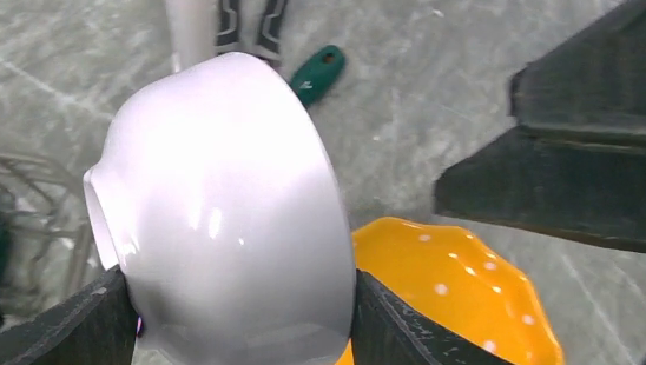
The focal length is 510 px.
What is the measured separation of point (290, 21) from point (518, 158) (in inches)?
11.81

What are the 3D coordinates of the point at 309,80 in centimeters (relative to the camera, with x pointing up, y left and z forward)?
(7.5, 1.1, 38.8)

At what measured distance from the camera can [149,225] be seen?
122 millimetres

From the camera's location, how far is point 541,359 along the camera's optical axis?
13.19 inches

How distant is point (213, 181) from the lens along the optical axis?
119 mm

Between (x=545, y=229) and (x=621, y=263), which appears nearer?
(x=545, y=229)

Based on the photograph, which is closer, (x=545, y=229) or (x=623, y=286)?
(x=545, y=229)

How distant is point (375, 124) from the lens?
1.346 feet

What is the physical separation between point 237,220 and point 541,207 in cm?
10.1

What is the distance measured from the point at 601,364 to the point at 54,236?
15.88 inches

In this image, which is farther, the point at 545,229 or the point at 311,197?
the point at 545,229

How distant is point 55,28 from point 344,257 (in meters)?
0.376

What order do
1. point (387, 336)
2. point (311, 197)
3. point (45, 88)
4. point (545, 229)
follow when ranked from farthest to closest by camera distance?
point (45, 88)
point (545, 229)
point (311, 197)
point (387, 336)

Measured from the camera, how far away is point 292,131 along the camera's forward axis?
5.00 inches

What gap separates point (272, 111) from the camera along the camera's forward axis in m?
0.129

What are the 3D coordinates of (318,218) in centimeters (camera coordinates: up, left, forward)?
(-0.9, 0.1, 12.5)

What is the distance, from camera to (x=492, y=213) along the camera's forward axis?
167 millimetres

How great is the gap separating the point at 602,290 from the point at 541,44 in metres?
0.207

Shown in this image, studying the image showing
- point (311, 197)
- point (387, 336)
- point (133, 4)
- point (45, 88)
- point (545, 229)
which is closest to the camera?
point (387, 336)

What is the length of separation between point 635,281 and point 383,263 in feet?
0.666

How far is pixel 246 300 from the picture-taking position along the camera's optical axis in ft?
0.395

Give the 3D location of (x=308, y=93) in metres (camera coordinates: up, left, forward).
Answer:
(0.066, 0.012, 0.390)

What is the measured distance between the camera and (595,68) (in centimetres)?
9.6
